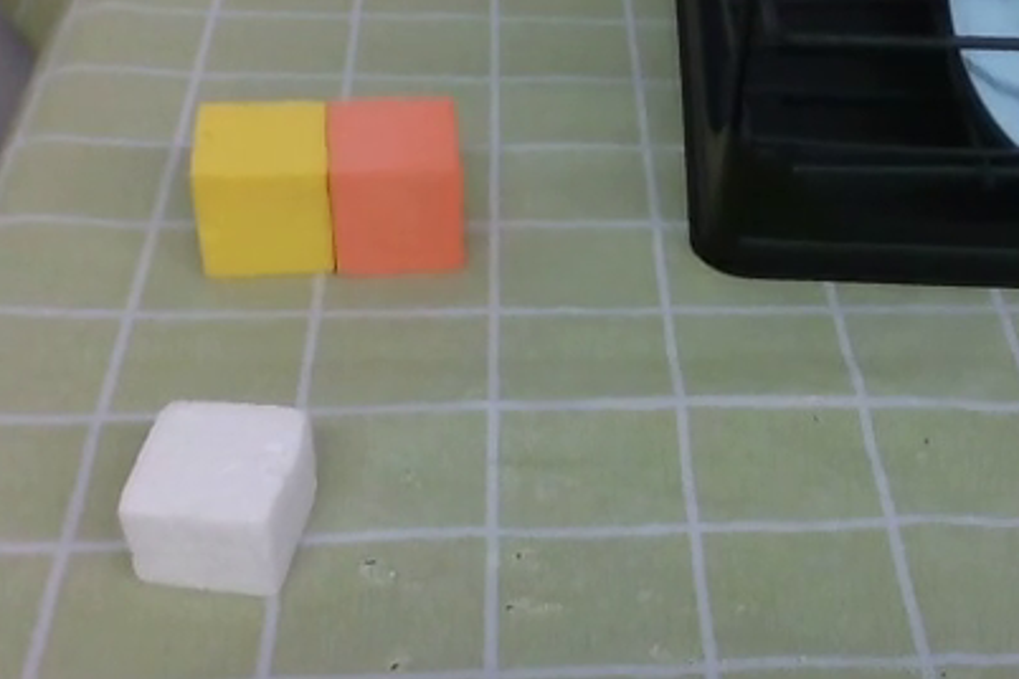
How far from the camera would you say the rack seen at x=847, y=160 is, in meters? 0.46 m
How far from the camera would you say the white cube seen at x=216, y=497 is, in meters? 0.35 m
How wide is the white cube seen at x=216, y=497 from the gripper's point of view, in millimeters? 43 mm
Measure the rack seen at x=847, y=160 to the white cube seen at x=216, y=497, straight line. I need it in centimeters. 21 cm
